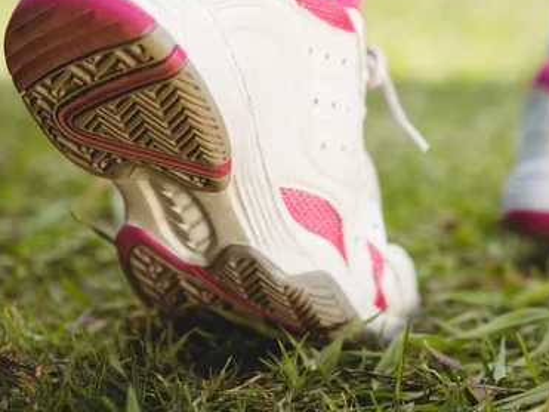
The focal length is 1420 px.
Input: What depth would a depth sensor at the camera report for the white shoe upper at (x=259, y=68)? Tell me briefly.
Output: The white shoe upper at (x=259, y=68) sits about 21.4 inches away.
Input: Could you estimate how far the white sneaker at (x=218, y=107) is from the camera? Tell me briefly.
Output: The white sneaker at (x=218, y=107) sits about 20.1 inches away.
